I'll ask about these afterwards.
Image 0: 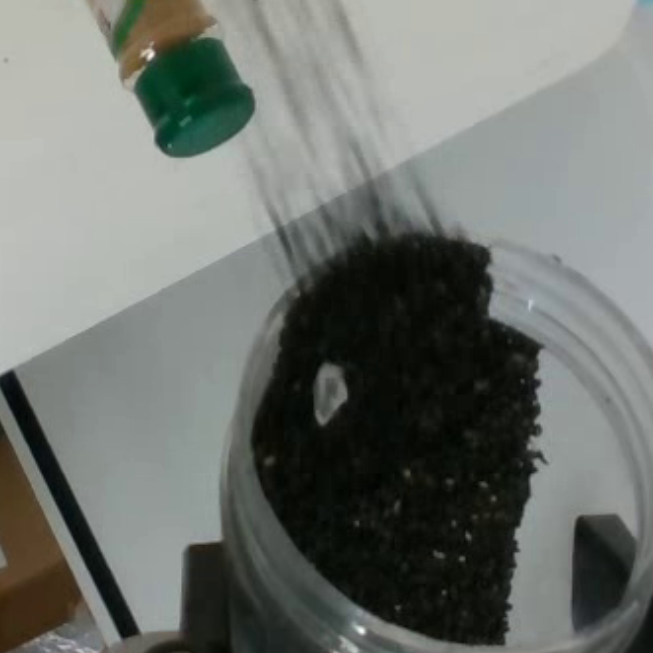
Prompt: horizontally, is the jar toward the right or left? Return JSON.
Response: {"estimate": "left"}

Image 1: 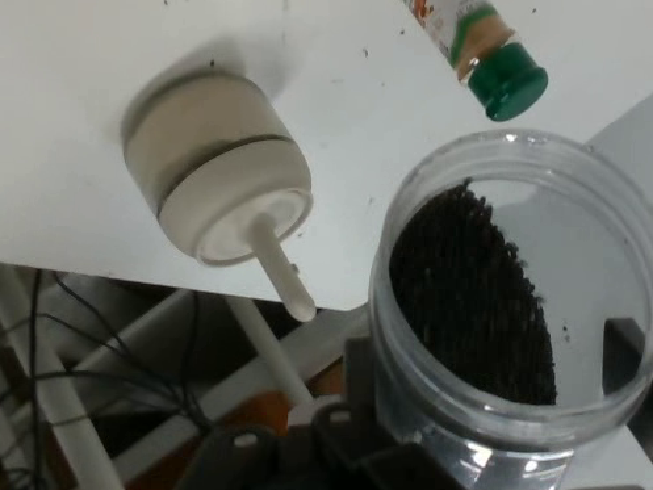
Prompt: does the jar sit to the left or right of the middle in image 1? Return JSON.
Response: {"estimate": "right"}

